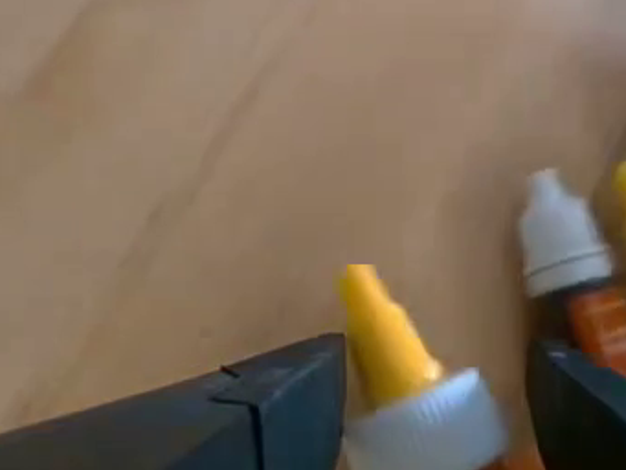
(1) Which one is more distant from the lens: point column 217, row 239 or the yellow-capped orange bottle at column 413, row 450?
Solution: point column 217, row 239
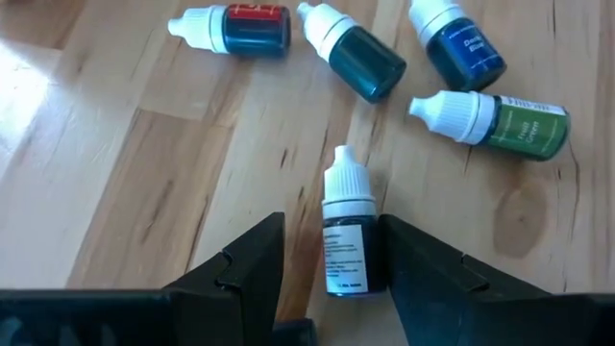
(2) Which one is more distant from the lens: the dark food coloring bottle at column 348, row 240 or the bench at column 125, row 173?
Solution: the bench
